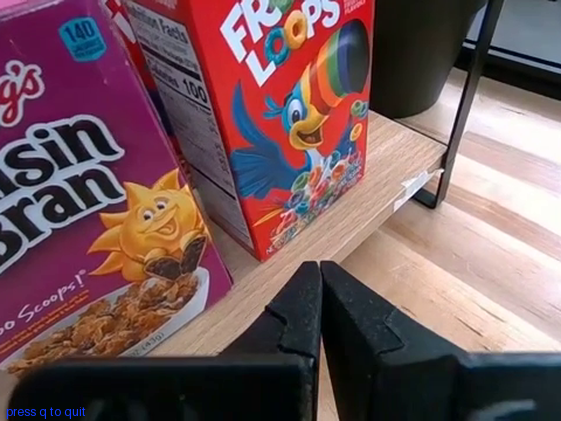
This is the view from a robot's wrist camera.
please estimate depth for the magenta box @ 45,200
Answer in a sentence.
It's about 9.1 centimeters away.
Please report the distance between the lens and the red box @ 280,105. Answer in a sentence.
Its depth is about 12.5 centimeters.
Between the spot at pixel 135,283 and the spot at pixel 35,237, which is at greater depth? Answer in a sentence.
The spot at pixel 135,283 is further.
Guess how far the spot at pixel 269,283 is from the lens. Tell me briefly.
About 16.5 centimeters from the camera.
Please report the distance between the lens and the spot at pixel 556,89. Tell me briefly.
Estimated at 28.3 centimeters.
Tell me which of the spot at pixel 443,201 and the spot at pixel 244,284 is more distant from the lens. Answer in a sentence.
It's the spot at pixel 443,201.
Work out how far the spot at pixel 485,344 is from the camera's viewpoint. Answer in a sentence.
Its depth is about 17.9 centimeters.
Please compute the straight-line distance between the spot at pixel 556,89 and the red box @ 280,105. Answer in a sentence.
They're about 26.9 centimeters apart.
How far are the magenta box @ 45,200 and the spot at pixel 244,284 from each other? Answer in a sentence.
I'd say 9.2 centimeters.
